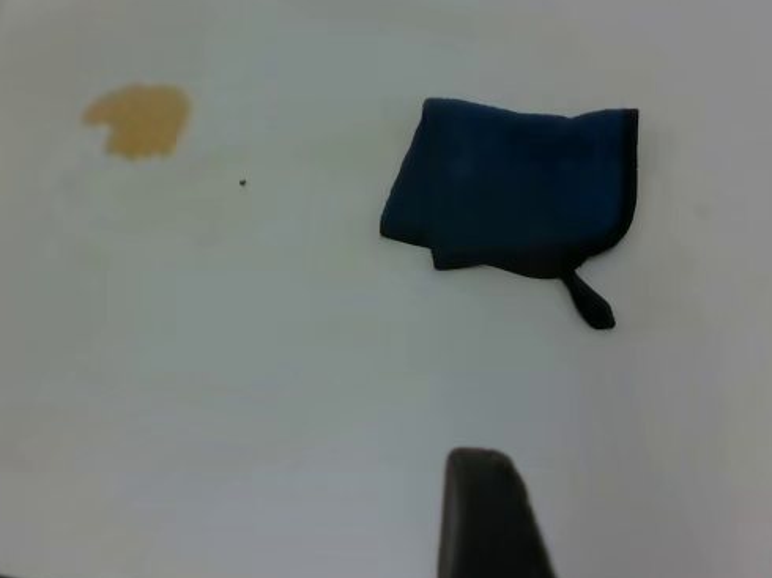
<question>Which direction of camera yaw, right or left, would bring the stain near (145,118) closer to the middle of the image?</question>
<answer>left</answer>
<question>Would you be wrong to say the stain is in neither the centre nor the left of the picture?</question>
<answer>yes</answer>
